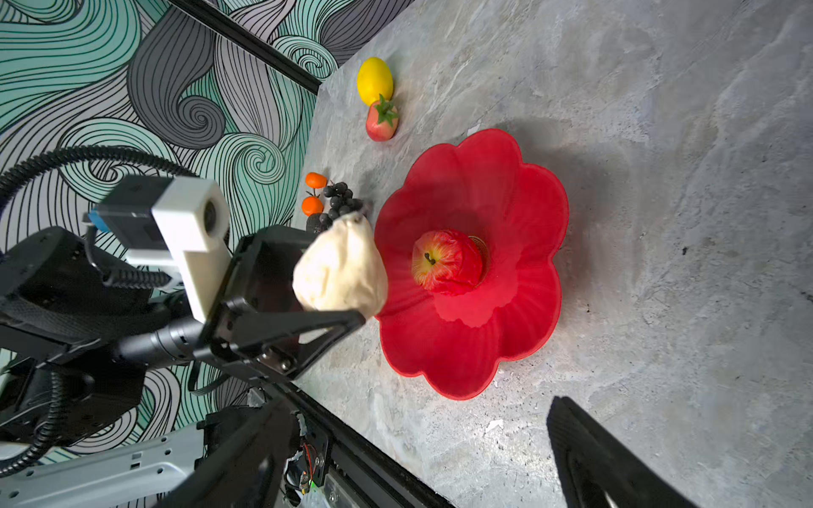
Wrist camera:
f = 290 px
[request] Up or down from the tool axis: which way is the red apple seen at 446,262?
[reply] down
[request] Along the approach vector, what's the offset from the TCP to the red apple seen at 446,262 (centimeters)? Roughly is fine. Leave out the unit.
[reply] 18
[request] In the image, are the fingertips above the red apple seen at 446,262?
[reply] no
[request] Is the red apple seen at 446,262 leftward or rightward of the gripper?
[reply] right
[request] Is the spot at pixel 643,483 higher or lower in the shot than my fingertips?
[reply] lower
